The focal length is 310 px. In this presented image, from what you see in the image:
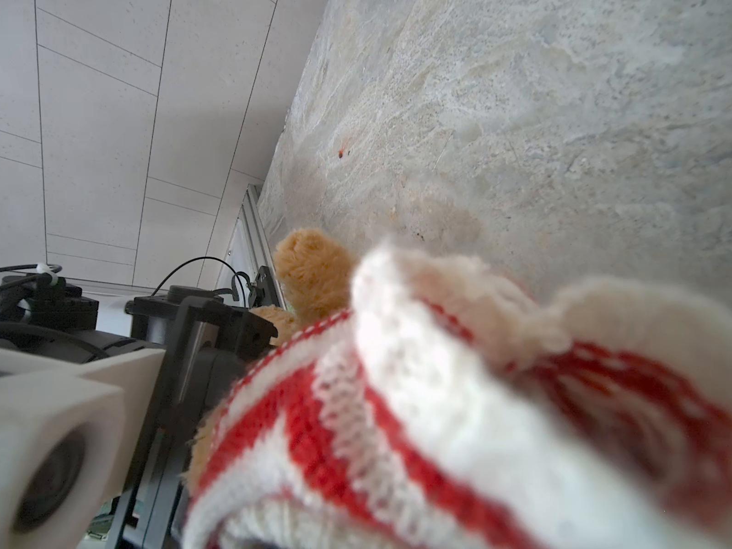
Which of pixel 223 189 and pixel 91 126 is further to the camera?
pixel 223 189

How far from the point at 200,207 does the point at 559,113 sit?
23.07 inches

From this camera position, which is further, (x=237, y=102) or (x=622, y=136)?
(x=237, y=102)

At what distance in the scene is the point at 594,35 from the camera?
16.1 centimetres

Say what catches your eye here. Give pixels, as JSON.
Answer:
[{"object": "furry limb", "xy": [310, 273]}]

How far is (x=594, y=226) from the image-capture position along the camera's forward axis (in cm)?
14.6

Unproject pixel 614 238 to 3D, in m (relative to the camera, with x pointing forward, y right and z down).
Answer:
(0.140, 0.104, -0.014)

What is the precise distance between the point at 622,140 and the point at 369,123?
0.203 metres

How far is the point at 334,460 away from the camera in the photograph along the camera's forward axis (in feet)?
0.141

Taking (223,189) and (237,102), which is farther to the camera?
(223,189)

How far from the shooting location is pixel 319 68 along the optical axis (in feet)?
1.340

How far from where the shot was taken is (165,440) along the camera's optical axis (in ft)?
0.342

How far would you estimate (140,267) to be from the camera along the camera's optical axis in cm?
60.2

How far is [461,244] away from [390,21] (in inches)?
8.75

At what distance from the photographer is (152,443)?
0.105m

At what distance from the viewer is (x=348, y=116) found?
33.1cm

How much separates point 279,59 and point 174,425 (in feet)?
1.746

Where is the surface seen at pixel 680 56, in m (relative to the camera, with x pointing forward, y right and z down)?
(0.136, 0.121, -0.079)
